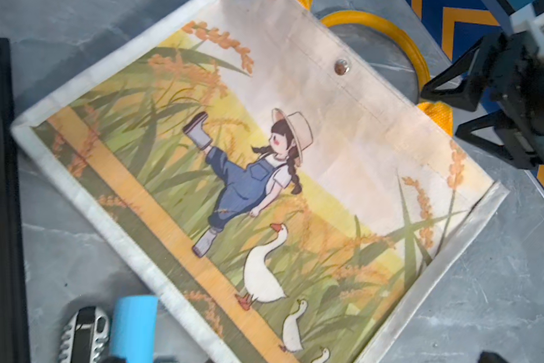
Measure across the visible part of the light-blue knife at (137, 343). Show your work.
Real span ≈ 3.0 cm
Edges: (110, 341), (154, 345)
Apparent span = √((154 - 110)² + (345 - 341)²) = 44 px
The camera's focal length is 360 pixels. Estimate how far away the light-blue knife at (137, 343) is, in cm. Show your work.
Depth = focal length · real span / apparent span = 360 · 3.0 / 44 = 24.5 cm
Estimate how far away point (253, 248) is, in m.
0.311
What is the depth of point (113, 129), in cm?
30.7
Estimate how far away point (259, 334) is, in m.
0.292
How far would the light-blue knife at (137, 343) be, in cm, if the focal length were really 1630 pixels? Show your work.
Depth = focal length · real span / apparent span = 1630 · 3.0 / 44 = 111.1 cm
